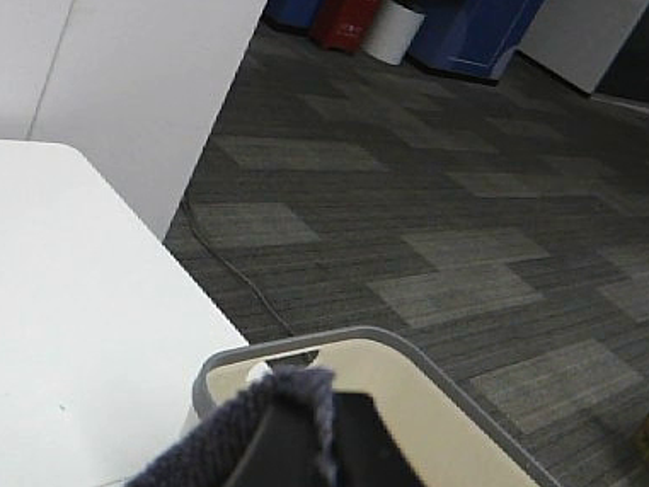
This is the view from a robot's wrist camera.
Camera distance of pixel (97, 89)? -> 1.34 metres.
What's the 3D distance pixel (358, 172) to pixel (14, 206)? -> 2.86 metres.
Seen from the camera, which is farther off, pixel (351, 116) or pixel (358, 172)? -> Pixel (351, 116).
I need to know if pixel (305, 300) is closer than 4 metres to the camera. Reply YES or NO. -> YES.
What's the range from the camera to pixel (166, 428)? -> 0.85 metres.
